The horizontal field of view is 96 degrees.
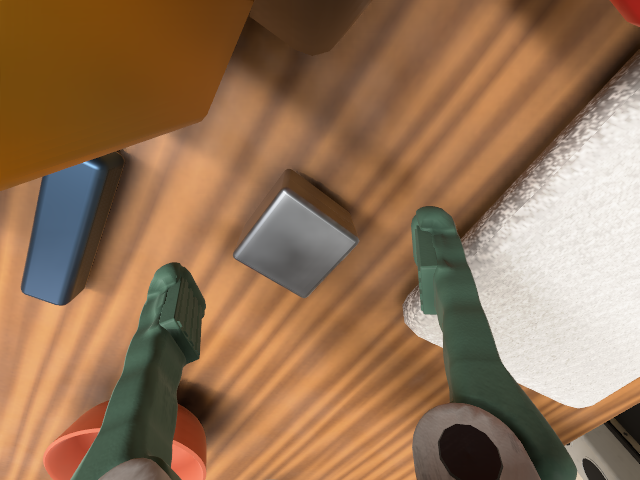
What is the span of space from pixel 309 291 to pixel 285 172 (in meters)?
0.066

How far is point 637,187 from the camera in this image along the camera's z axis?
0.464 ft

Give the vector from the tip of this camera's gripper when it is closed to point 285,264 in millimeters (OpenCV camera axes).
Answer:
(-10, 3, 13)

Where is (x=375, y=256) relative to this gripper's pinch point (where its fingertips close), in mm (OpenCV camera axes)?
(46, 2, 59)

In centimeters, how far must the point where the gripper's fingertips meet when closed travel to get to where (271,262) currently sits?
2.1

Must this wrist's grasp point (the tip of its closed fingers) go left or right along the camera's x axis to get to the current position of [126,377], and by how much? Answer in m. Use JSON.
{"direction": "left", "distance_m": 0.048}

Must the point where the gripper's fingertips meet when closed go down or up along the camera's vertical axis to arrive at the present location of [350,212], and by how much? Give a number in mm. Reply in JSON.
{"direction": "up", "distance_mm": 27}

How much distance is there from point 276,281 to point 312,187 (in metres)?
0.055

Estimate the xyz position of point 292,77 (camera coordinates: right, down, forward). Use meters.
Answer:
(-0.014, -0.080, 0.142)

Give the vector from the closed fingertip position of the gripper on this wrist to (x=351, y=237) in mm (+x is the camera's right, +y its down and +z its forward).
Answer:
(24, -11, 8)

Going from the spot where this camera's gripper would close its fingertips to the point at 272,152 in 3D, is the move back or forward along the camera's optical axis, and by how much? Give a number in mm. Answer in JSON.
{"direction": "forward", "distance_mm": 23}

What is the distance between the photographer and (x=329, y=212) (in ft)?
0.475

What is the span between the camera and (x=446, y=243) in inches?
4.08

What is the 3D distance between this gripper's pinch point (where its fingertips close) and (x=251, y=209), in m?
0.058

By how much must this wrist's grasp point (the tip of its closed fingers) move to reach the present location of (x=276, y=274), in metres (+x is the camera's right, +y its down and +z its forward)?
(-0.015, 0.009, 0.016)

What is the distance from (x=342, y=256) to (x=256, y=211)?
0.182ft

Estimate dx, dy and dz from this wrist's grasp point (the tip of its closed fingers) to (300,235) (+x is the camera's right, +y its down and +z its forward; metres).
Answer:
(-0.001, -0.012, 0.006)

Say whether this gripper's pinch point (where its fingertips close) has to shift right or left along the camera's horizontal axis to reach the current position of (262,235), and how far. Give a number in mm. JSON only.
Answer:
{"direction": "left", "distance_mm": 20}

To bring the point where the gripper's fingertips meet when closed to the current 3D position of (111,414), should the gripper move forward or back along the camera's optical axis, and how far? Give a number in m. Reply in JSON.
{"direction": "back", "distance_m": 0.063}

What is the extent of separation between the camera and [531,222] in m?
0.150
